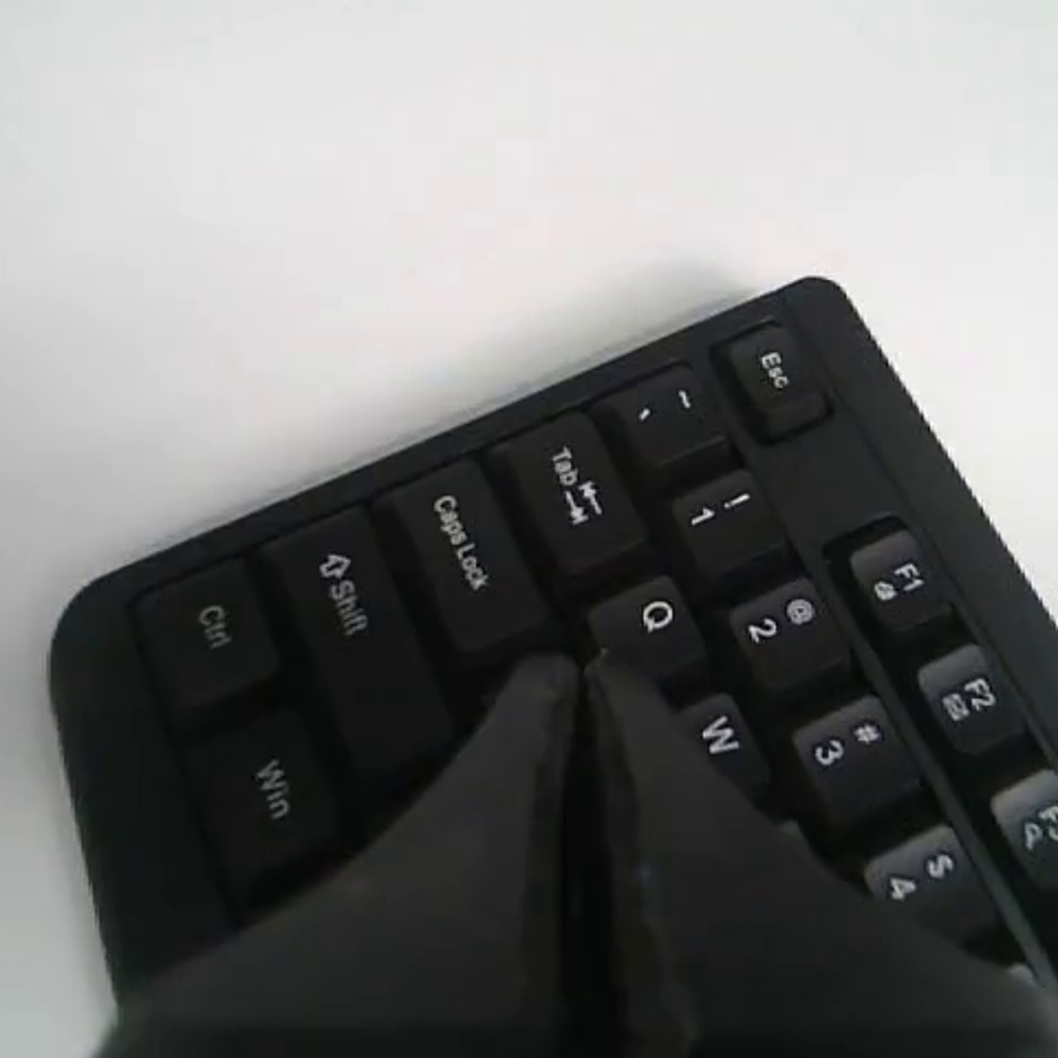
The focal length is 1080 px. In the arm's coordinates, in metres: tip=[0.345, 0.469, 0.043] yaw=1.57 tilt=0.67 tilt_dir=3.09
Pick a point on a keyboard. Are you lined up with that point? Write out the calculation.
Keyboard: pixel (730, 508)
Where the gripper would land if it went straight down: (553, 802)
Gap right in the picture: about 0.026 m
Gap up in the picture: about 0.043 m
Picture right, in the arm's axes = (cos(yaw), sin(yaw)) = (cos(1.57), sin(1.57)) = (0.001, 1.000)
Picture up, in the arm's axes = (-sin(yaw), cos(yaw)) = (-1.000, 0.001)
Move = gap right * picture right + gap up * picture up = 0.026 * (0.001, 1.000) + 0.043 * (-1.000, 0.001) = (-0.043, 0.026) m
Target = tip + move = (0.345, 0.469) + (-0.043, 0.026) = (0.302, 0.495) m
Distance to move = sqrt((-0.043)^2 + 0.026^2) = 0.050 m
Lined up (within 0.02 m)? 0.050 >= 0.02, so no
